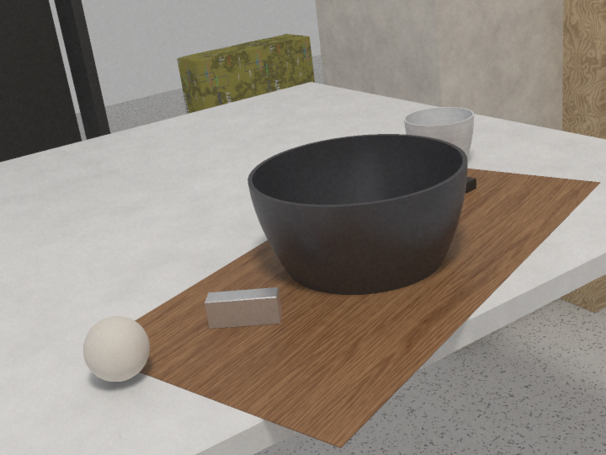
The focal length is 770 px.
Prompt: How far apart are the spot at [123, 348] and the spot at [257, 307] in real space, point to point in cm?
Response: 13.9

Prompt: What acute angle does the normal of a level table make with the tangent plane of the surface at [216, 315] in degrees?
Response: 0

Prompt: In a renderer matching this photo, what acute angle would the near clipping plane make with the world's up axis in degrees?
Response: 22

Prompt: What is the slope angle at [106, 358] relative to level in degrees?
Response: 75

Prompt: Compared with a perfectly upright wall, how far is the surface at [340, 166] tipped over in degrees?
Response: 11

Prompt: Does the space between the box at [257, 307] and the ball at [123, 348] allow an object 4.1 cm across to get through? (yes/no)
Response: yes

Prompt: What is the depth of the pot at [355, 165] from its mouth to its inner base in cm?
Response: 10.5

